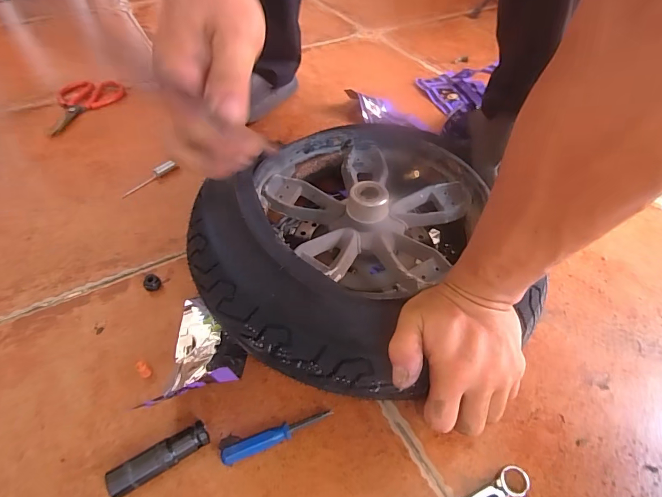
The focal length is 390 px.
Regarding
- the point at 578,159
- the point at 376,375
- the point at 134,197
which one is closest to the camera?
the point at 578,159

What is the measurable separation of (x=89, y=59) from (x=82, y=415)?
1305 mm

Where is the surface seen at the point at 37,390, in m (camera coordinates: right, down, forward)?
(-0.271, 0.131, 0.357)

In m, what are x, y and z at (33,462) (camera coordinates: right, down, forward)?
(-0.242, 0.173, 0.314)

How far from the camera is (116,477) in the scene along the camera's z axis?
292mm

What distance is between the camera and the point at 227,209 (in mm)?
383

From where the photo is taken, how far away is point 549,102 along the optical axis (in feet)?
0.62

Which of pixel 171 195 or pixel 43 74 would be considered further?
pixel 43 74

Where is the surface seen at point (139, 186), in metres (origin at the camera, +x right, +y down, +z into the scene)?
(-0.271, -0.088, 0.548)

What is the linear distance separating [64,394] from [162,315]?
0.11 meters

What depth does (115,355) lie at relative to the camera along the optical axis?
38.2 cm

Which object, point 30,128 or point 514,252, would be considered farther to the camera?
point 30,128

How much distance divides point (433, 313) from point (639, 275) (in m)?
0.33

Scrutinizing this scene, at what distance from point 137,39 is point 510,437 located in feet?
5.06

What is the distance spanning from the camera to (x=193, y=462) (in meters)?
0.32

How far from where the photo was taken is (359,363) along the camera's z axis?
29.6 centimetres

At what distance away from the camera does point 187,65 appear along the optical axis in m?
0.23

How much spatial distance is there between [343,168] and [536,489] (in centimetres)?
38.0

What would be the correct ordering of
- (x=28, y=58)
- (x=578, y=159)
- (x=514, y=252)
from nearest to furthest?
(x=578, y=159), (x=514, y=252), (x=28, y=58)

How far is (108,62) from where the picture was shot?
4.068ft

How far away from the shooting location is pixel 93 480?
0.31 meters

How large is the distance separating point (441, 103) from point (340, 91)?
7.67 inches

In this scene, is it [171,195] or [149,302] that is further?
[171,195]
